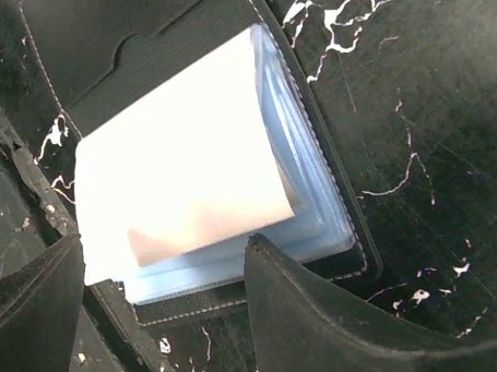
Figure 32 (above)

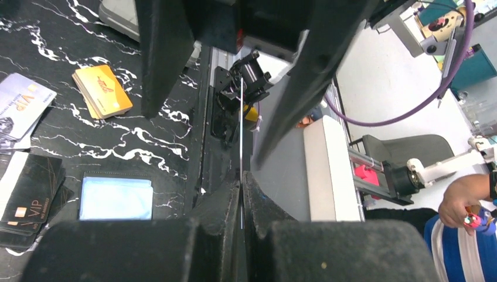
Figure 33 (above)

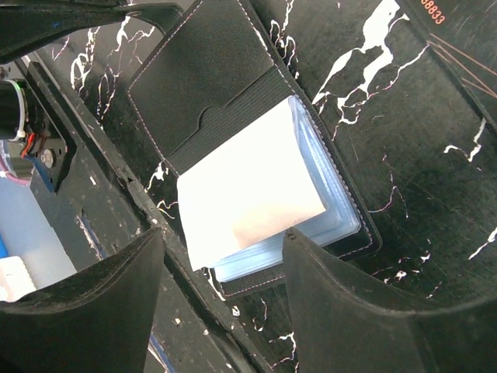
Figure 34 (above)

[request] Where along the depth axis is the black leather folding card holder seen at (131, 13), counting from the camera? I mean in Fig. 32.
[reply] 18.0cm
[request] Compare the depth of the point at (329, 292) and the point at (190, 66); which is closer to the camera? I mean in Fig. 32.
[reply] the point at (329, 292)
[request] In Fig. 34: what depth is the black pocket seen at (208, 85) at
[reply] 20.0cm
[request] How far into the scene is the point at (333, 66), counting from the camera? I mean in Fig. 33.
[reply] 13.2cm
